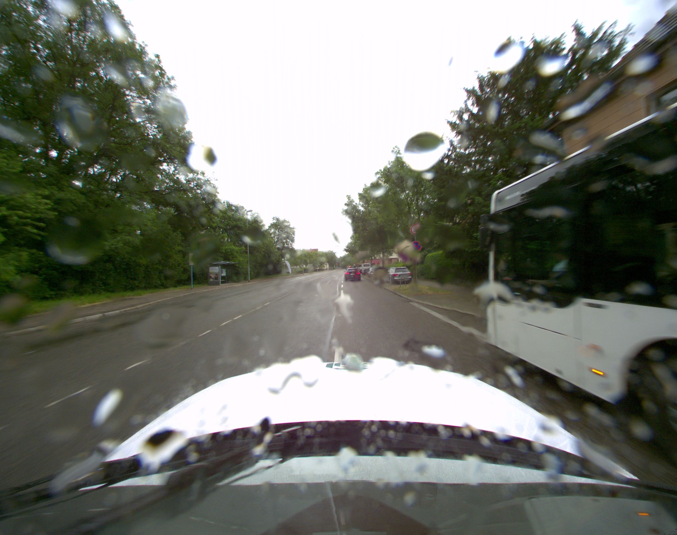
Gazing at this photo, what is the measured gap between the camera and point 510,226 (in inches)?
148

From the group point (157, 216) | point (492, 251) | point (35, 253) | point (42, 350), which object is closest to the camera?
point (492, 251)

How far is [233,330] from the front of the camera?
638cm

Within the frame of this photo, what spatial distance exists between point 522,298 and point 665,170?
1794 mm

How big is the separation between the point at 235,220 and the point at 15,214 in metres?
31.0

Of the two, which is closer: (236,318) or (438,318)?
(438,318)

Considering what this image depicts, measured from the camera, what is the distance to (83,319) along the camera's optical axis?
9788mm

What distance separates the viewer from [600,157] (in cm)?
243

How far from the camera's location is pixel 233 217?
40607 mm

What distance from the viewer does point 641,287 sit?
2155mm

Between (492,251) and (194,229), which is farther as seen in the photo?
(194,229)

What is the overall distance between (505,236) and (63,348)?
8996 millimetres

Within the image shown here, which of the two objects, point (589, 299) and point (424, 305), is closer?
point (589, 299)

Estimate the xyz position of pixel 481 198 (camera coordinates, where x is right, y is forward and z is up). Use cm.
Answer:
(533, 978, 257)

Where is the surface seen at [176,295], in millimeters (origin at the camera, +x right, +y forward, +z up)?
(-12311, 18723, -2137)

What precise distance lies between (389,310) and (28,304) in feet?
52.0

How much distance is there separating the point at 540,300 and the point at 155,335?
308 inches

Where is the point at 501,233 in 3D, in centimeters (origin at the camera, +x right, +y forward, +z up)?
(244, 391, 49)

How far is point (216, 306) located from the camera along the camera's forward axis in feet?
37.6

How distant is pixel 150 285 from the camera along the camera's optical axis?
73.0 feet

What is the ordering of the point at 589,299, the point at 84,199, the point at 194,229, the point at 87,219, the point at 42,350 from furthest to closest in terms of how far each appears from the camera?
1. the point at 194,229
2. the point at 87,219
3. the point at 84,199
4. the point at 42,350
5. the point at 589,299

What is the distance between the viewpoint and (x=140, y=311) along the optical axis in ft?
37.8

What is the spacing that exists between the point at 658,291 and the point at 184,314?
11.6 meters
